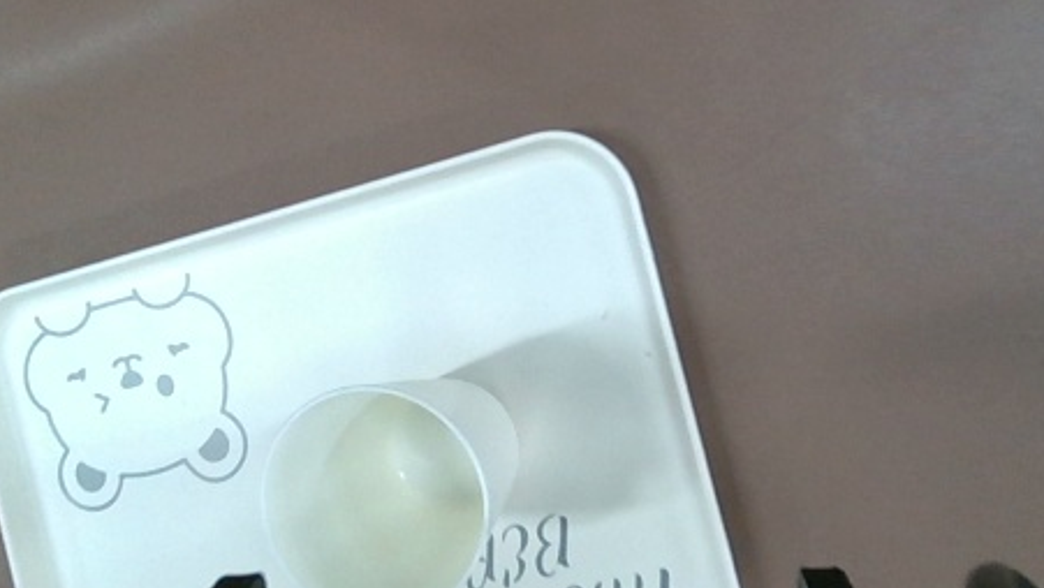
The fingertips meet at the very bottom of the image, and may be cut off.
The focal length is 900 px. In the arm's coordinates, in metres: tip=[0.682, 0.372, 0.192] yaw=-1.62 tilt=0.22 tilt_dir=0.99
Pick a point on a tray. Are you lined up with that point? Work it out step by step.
Tray: pixel (135, 380)
Spot straight below the gripper: (653, 409)
Gap right in the image ≈ -0.226 m
Gap up in the image ≈ 0.008 m
Image right, in the arm's axes = (cos(yaw), sin(yaw)) = (cos(-1.62), sin(-1.62)) = (-0.049, -0.999)
Image up, in the arm's axes = (-sin(yaw), cos(yaw)) = (0.999, -0.049)
Move = gap right * image right + gap up * image up = -0.226 * (-0.049, -0.999) + 0.008 * (0.999, -0.049) = (0.019, 0.225) m
Goal = tip + move = (0.682, 0.372) + (0.019, 0.225) = (0.701, 0.597) m
Length of the move = sqrt(0.019^2 + 0.225^2) = 0.226 m
Lined up (within 0.02 m)? 0.226 >= 0.02, so no
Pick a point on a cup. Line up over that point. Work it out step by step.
Cup: pixel (387, 484)
Spot straight below the gripper: (653, 409)
Gap right in the image ≈ -0.110 m
Gap up in the image ≈ -0.033 m
Image right, in the arm's axes = (cos(yaw), sin(yaw)) = (cos(-1.62), sin(-1.62)) = (-0.049, -0.999)
Image up, in the arm's axes = (-sin(yaw), cos(yaw)) = (0.999, -0.049)
Move = gap right * image right + gap up * image up = -0.110 * (-0.049, -0.999) + (-0.033) * (0.999, -0.049) = (-0.028, 0.112) m
Goal = tip + move = (0.682, 0.372) + (-0.028, 0.112) = (0.654, 0.484) m
Length of the move = sqrt((-0.028)^2 + 0.112^2) = 0.115 m
Lined up to begin with (within 0.02 m)? 0.115 >= 0.02, so no
